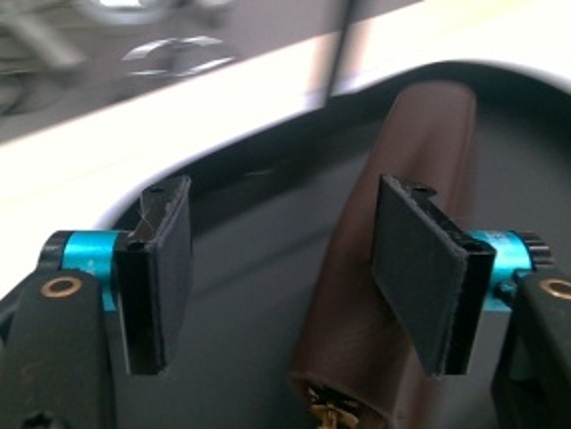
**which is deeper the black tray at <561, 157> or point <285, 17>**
point <285, 17>

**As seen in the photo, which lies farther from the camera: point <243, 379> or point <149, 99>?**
point <149, 99>

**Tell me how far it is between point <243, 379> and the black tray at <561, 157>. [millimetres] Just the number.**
221

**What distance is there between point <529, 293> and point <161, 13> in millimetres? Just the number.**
1671

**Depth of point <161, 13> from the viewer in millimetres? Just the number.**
1499

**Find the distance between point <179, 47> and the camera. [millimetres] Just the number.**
1380

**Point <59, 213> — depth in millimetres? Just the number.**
206

